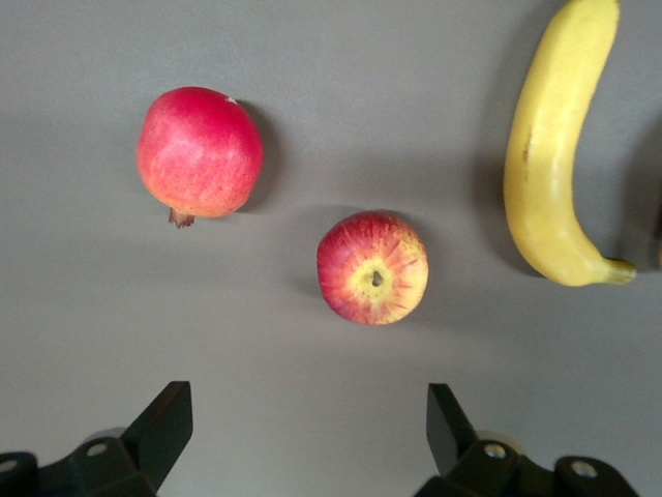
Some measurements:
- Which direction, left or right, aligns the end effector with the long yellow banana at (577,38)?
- Right
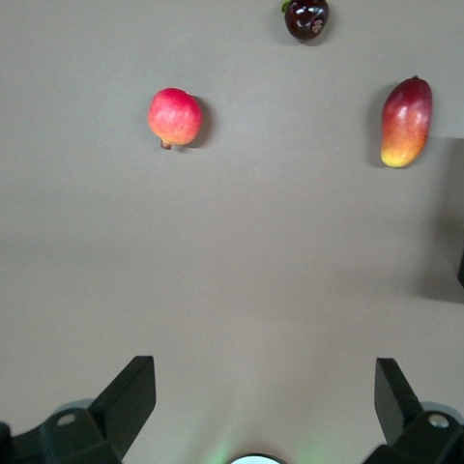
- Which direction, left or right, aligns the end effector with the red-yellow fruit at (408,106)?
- Right
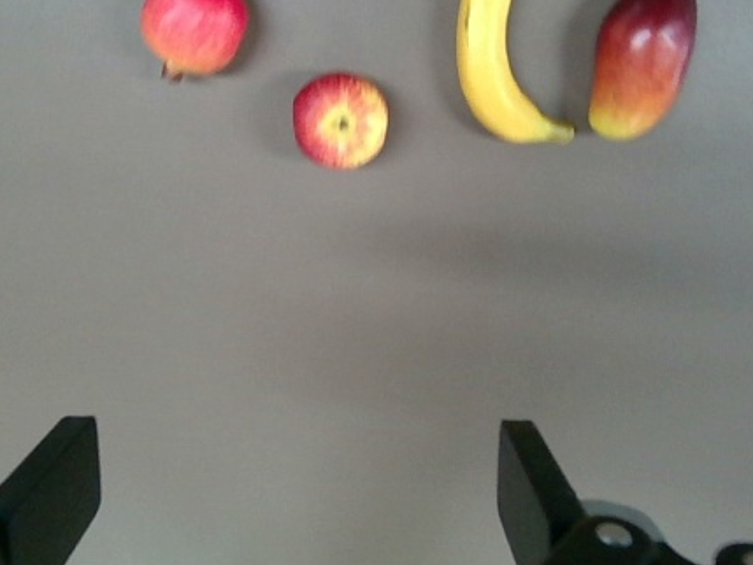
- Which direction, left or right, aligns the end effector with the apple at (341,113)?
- Right
